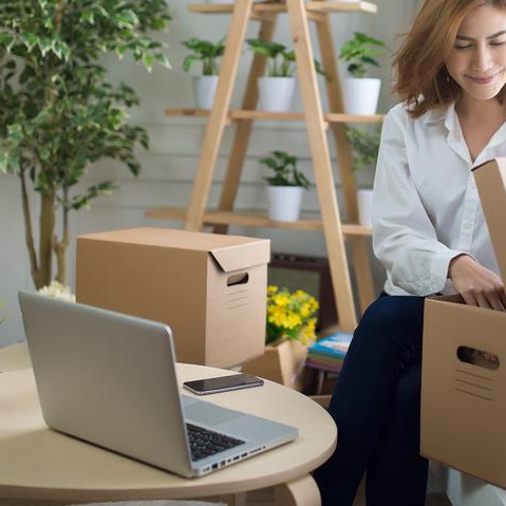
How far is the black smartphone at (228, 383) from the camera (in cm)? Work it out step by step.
Edge pixels: (186, 389), (261, 377)
True size across the line of sight ≈ 12.7 cm
Size in pixels = √((261 − 186)² + (389 − 377)²) = 76 px
Focal length ≈ 900 px
Depth = focal length × true size / size in pixels = 900 × 12.7 / 76 = 150.4 cm
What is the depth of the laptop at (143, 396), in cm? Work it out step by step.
Edge pixels: (25, 338), (297, 437)
True size across the line of sight ≈ 37.6 cm
Size in pixels = √((297 − 25)² + (437 − 338)²) = 289 px
Depth = focal length × true size / size in pixels = 900 × 37.6 / 289 = 117.1 cm
